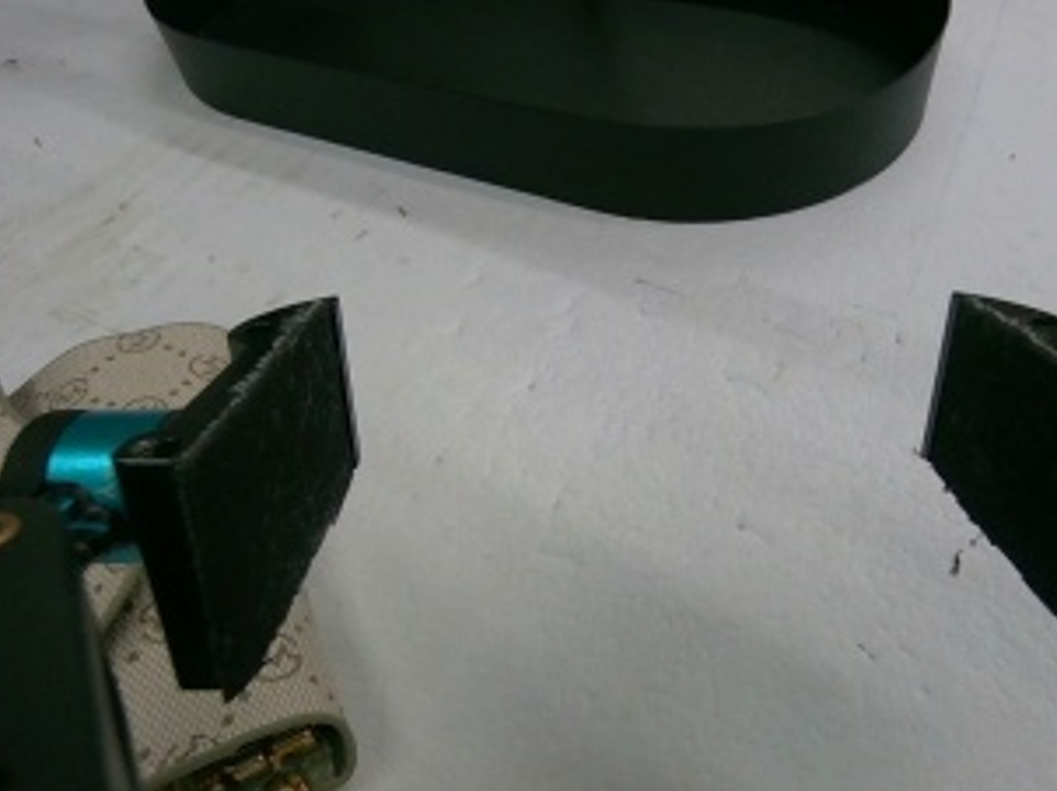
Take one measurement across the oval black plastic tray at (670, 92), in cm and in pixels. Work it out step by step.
Physical size ≈ 24.4 cm
Opposite edges: (194, 91), (925, 91)
Size in pixels = 925 − 194 = 731 px
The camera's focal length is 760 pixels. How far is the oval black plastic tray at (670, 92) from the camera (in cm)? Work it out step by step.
Distance = focal length × physical size / size in pixels = 760 × 24.4 / 731 = 25.4 cm
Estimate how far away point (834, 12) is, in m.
0.286
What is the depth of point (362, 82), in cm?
22.7
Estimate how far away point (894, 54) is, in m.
0.263
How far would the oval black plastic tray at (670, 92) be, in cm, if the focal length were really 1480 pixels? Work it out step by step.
Distance = focal length × physical size / size in pixels = 1480 × 24.4 / 731 = 49.4 cm
